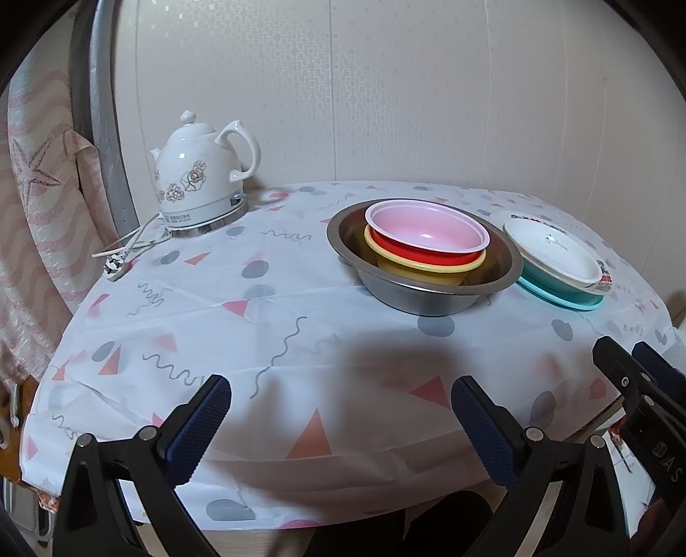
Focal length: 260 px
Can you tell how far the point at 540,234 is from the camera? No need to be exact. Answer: 30cm
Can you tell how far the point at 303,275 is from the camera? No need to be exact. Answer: 26cm
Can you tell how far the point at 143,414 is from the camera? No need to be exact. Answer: 13cm
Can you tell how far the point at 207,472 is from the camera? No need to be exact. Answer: 11cm
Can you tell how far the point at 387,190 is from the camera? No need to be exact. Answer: 47cm
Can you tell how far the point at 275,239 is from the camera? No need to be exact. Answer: 32cm
